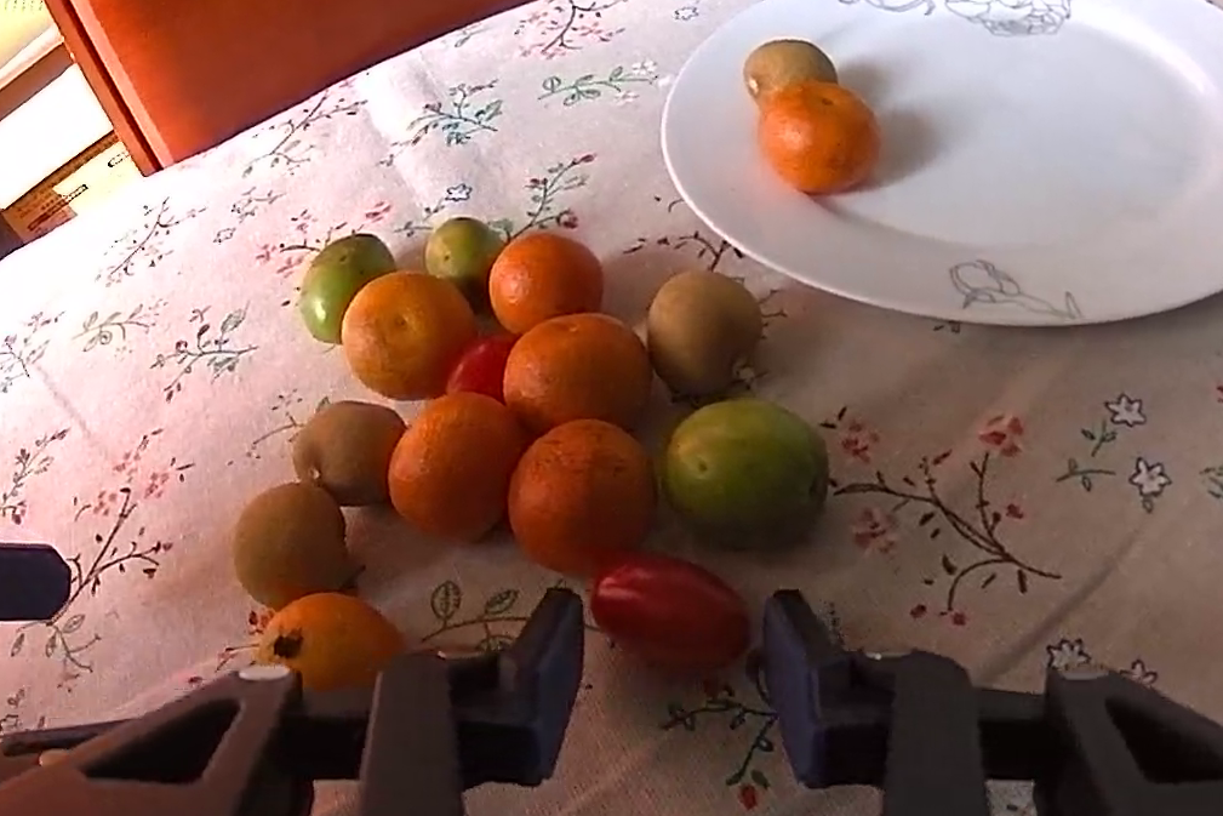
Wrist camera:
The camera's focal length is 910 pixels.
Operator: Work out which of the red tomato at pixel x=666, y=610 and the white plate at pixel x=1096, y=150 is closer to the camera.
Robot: the red tomato
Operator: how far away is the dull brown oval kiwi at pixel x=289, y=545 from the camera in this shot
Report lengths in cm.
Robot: ~18.1 cm
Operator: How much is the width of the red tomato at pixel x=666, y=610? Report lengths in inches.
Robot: ~0.8 in
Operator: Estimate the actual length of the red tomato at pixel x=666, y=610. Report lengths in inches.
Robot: ~1.2 in
